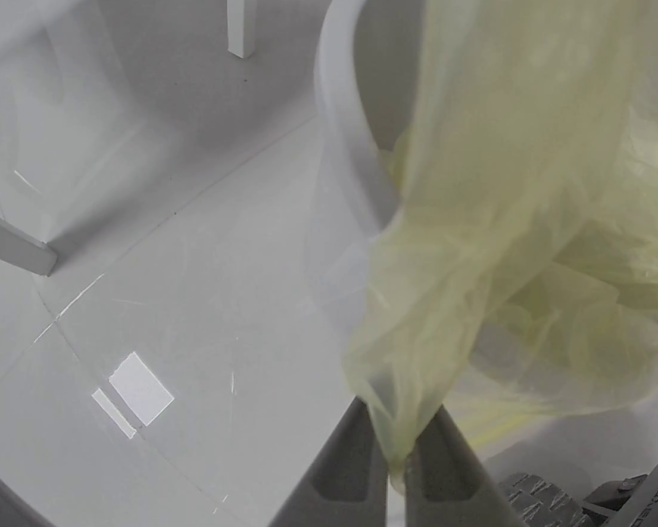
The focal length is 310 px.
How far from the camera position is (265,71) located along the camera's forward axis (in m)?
0.35

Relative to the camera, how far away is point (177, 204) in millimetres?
299

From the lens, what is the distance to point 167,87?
1.057 feet

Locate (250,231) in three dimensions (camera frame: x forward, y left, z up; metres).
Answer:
(0.309, 0.078, 0.031)

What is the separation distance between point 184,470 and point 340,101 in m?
0.32

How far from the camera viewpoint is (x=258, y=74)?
35.0cm

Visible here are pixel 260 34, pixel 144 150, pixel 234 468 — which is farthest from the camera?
pixel 260 34

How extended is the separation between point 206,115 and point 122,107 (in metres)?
0.11

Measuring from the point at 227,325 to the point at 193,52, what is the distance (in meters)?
0.34

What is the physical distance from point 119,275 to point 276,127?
22.7 centimetres

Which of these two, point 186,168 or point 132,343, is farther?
point 186,168

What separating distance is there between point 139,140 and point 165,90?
2.93 inches

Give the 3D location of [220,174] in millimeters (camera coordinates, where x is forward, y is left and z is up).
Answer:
(315, 116, 91)

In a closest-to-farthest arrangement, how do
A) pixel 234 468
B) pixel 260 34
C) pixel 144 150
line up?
pixel 234 468 → pixel 144 150 → pixel 260 34

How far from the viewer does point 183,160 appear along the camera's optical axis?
0.31 m

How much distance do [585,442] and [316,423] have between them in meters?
0.39

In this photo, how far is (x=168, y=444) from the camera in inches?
9.89

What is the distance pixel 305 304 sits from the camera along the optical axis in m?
0.30

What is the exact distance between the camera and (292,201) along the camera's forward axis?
32.3cm

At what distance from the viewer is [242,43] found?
322 mm

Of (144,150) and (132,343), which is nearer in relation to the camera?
(132,343)

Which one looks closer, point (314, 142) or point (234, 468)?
point (234, 468)

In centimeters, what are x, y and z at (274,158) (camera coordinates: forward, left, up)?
(33.0, 6.3, 11.3)
